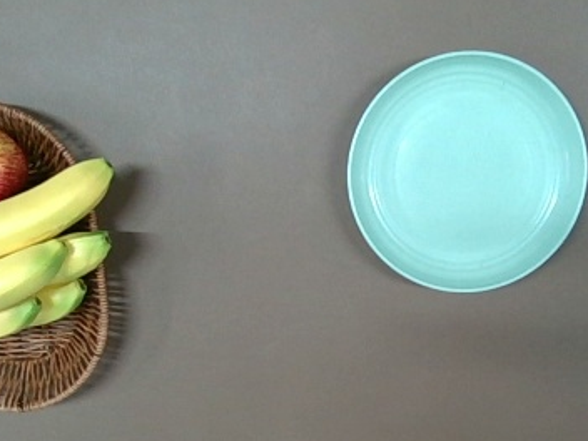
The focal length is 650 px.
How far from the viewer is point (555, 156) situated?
1.760 feet

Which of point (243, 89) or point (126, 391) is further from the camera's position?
point (126, 391)

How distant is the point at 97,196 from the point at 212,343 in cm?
16.9

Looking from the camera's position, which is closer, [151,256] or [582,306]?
[582,306]

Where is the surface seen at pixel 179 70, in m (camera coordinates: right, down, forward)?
(-0.097, -0.127, 0.585)

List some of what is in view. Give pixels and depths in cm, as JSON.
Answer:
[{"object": "basket", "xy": [15, 370], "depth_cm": 62.6}]

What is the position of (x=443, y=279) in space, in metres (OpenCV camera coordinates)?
(0.131, 0.052, 0.555)

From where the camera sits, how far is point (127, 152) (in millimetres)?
600

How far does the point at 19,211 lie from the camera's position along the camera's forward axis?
53.6cm

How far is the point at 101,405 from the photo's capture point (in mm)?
633

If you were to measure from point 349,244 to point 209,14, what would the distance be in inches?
9.00

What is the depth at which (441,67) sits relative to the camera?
1.761ft

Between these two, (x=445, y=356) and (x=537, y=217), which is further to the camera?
(x=445, y=356)

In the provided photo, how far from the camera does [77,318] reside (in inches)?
24.05

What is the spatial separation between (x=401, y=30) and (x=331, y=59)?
0.207ft

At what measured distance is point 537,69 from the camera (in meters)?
0.542

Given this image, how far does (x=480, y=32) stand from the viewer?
0.546 meters

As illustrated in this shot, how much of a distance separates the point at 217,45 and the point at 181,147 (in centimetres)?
9.2
